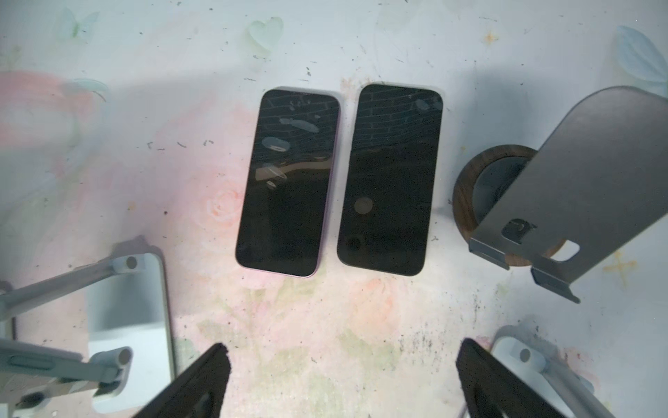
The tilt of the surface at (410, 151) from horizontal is 3 degrees.
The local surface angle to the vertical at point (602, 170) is 46 degrees.
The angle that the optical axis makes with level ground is 80 degrees.
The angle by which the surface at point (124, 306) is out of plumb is 85 degrees.
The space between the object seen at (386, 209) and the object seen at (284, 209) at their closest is 1.4 centimeters.
